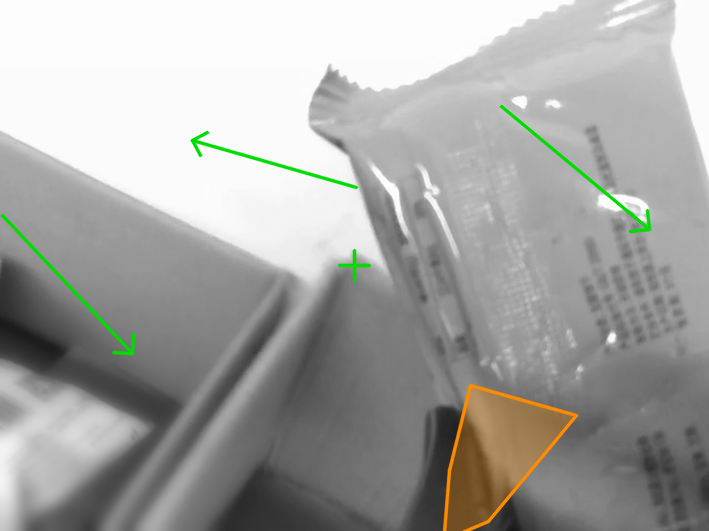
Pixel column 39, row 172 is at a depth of 32 cm.
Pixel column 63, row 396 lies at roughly 32 cm from the camera.
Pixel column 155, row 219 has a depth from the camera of 31 cm.
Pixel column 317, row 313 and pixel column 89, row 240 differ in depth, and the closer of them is pixel column 317, row 313.
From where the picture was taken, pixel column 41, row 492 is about 28 cm away.
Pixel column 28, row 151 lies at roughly 31 cm from the camera.
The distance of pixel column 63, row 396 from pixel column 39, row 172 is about 11 cm.
